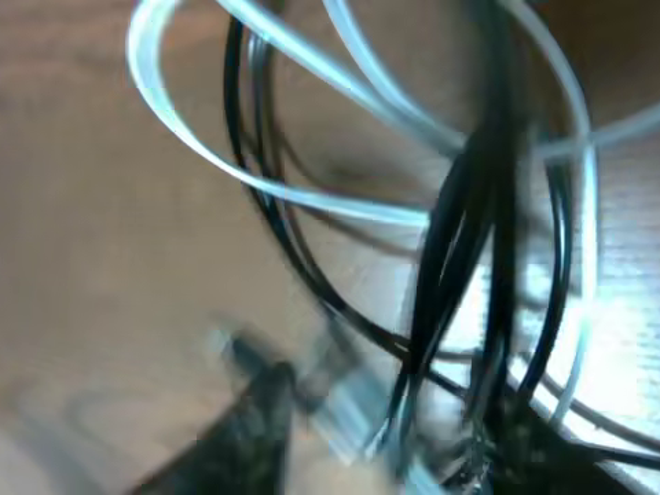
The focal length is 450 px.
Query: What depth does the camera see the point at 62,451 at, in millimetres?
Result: about 401 millimetres
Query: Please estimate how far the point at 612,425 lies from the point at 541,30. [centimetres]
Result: about 13.1 centimetres
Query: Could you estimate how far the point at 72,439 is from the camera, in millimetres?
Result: about 380 millimetres
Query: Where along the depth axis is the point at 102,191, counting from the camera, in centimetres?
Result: about 23.2 centimetres
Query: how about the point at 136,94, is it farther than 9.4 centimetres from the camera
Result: yes
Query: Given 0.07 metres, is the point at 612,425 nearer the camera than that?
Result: no
